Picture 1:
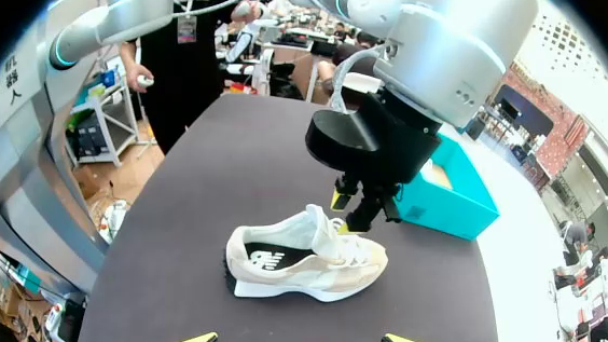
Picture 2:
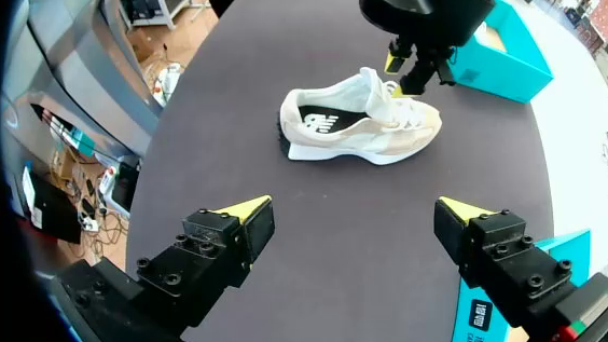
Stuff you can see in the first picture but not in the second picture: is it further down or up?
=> up
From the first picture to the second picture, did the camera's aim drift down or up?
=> down
